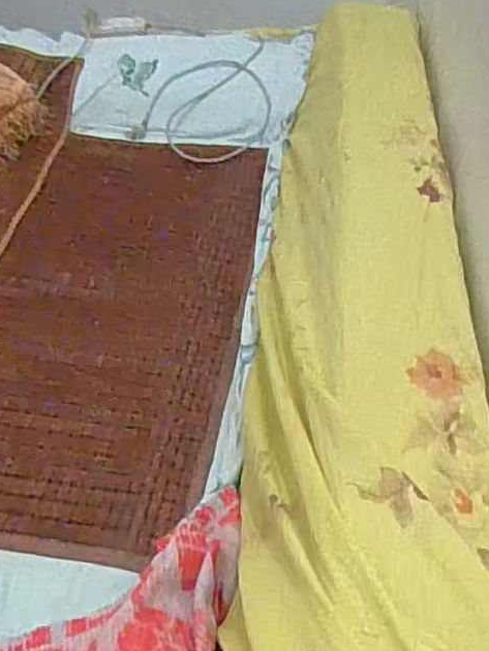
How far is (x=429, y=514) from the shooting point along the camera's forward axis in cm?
57.7

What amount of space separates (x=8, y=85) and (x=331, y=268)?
1007 mm

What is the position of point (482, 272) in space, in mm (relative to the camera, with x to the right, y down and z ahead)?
(293, -66, 829)

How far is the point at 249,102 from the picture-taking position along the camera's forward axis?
163.9 centimetres

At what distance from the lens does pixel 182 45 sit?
1.77 meters

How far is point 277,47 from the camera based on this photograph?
170.2 centimetres

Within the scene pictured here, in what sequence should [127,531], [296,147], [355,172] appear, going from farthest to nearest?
[296,147] > [355,172] > [127,531]

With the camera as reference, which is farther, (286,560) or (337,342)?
(337,342)

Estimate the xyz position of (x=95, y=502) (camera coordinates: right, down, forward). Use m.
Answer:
(-0.209, 0.249, 0.935)

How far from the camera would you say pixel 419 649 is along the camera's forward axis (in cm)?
48.6

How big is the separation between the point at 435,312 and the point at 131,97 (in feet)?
3.73

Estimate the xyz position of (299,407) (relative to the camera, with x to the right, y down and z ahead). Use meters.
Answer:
(0.062, 0.093, 0.754)

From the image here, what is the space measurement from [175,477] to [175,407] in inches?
5.23

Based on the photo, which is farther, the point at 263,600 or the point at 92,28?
the point at 92,28

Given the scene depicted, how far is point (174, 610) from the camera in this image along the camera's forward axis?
71.2 cm

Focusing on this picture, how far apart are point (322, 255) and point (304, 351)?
7.68 inches

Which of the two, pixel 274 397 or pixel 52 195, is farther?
pixel 52 195

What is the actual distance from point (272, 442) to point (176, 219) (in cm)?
79.4

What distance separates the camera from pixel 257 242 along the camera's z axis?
4.480ft

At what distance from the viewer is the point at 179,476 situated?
97.2 cm

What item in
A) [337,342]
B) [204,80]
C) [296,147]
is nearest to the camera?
[337,342]

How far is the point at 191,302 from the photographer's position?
125.3 cm

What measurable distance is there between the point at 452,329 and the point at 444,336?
0.02 m
